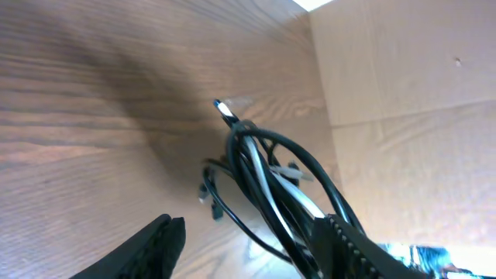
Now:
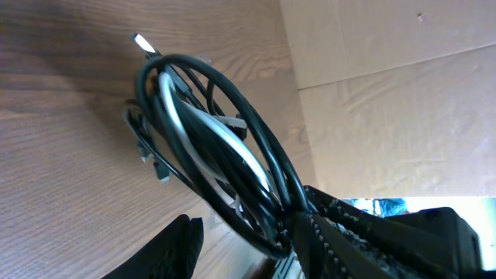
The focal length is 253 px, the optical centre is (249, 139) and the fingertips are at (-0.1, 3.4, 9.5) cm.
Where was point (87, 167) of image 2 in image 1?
[146, 197]
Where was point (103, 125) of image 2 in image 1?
[158, 160]
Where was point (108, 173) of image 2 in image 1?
[161, 203]
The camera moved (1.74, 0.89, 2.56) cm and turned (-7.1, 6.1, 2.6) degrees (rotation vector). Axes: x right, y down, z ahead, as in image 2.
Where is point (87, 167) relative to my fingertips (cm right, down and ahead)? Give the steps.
In image 1: (146, 197)
Lens distortion: small
Without the rotation = (146, 197) rotated by (7.1, -6.1, -2.6) degrees = (118, 172)
Parallax in x = 118 - 87 = 31 px
Pixels from centre = 118 - 249 = -131 px
Depth = (focal length * move right - pixels from centre * move ahead) / parallax = (253 * 1.74 - (-131) * 2.56) / 31 = (440.22 - (-335.36)) / 31 = 775.58 / 31 = 25.0 cm
Right of the camera: about -16.3 cm
Down from the camera: about 2.7 cm
From the fingertips = (right, down, depth) - fingertips = (-16.3, 2.7, 25.0) - (-0.1, 3.4, 9.5) = (-16.2, -0.7, 15.5) cm
Would closing now pinch that exact spot? no
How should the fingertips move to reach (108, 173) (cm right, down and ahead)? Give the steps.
In image 1: (161, 203)
Lens distortion: small
Without the rotation = (161, 203) rotated by (7.1, -6.1, -2.6) degrees = (135, 177)
Parallax in x = 135 - 108 = 27 px
Pixels from centre = 135 - 249 = -114 px
Depth = (focal length * move right - pixels from centre * move ahead) / parallax = (253 * 1.74 - (-114) * 2.56) / 27 = (440.22 - (-291.84)) / 27 = 732.06 / 27 = 27.1 cm
Right of the camera: about -15.4 cm
Down from the camera: about 3.6 cm
From the fingertips = (right, down, depth) - fingertips = (-15.4, 3.6, 27.1) - (-0.1, 3.4, 9.5) = (-15.3, 0.2, 17.6) cm
Would closing now pinch that exact spot? no
